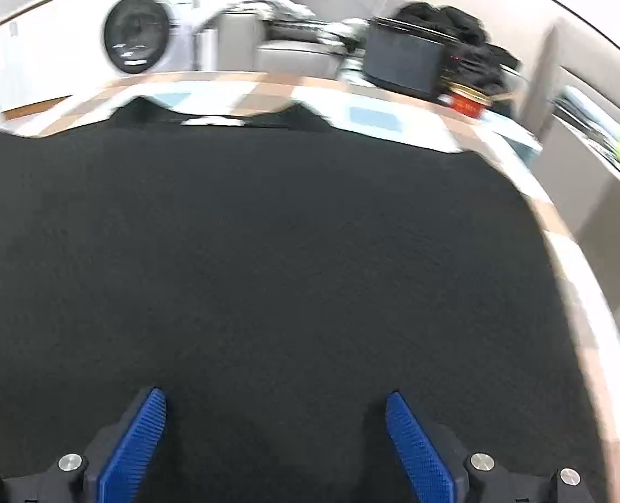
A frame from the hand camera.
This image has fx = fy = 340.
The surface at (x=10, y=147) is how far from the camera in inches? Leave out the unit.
10
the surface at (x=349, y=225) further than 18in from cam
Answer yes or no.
no
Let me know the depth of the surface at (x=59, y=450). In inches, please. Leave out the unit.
3
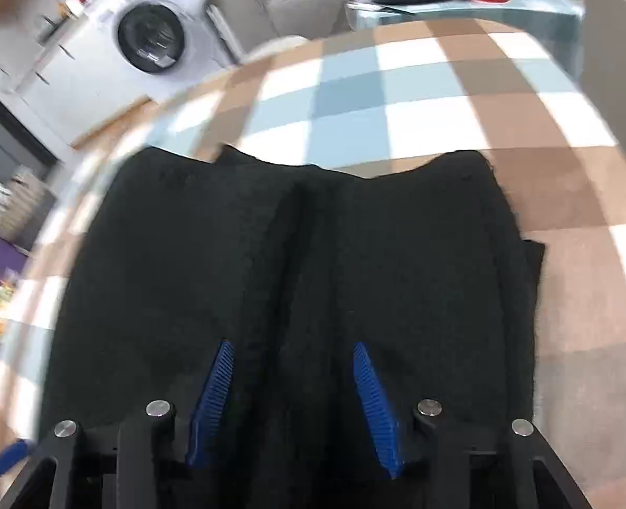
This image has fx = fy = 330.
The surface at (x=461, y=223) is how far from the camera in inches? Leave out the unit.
6
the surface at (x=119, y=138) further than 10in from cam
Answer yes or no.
yes
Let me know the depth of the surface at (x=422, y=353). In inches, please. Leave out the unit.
5
